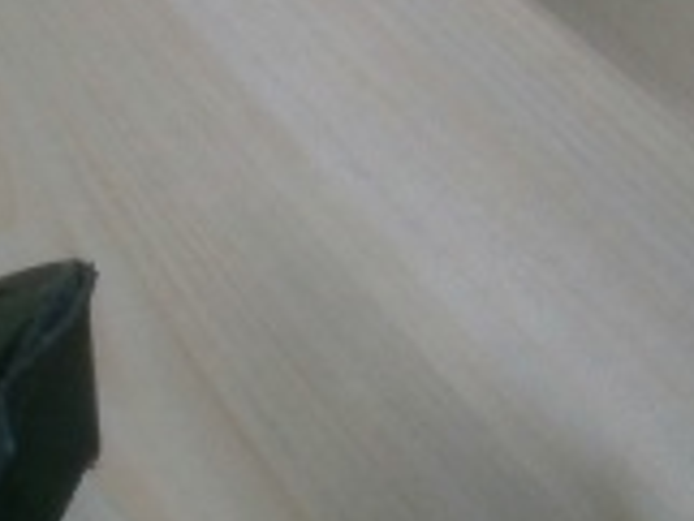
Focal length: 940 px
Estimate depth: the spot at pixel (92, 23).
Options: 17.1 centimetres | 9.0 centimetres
17.1 centimetres
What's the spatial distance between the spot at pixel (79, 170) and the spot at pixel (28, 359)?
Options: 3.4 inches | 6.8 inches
3.4 inches
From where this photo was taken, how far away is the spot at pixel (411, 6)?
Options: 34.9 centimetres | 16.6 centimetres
16.6 centimetres
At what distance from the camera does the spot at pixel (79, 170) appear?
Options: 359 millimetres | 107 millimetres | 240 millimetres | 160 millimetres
160 millimetres
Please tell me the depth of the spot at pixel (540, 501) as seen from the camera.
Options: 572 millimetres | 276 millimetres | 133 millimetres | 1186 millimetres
133 millimetres
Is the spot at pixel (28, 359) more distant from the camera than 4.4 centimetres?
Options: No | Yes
Yes
